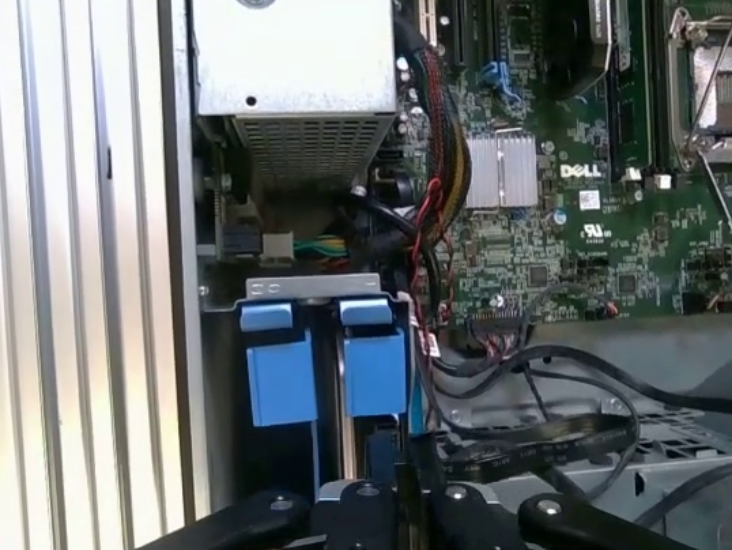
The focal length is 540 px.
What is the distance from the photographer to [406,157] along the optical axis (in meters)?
0.32

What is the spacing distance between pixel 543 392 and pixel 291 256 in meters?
0.20

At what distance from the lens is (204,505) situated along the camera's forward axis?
156mm

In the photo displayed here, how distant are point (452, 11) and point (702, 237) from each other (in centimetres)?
21.5

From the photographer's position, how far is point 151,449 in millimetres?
304

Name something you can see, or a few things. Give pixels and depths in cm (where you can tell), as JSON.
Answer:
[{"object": "black wire", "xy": [562, 437]}, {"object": "motherboard", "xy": [602, 219], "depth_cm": 34.1}]

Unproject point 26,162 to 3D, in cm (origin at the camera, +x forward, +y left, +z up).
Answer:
(30.2, 19.3, 6.4)

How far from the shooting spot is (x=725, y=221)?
1.158ft

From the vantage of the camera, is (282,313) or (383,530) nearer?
(383,530)

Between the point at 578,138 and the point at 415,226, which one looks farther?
the point at 578,138

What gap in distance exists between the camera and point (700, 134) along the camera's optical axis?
0.35 meters

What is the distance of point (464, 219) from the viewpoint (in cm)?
32.7

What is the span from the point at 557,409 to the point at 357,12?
0.898 feet

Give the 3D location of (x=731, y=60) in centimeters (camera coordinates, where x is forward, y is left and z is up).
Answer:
(35.4, -23.6, 13.8)

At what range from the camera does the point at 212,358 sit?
0.542 ft

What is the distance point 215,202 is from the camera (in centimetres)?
18.5

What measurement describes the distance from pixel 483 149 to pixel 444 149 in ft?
0.25

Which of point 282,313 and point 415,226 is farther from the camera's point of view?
point 415,226
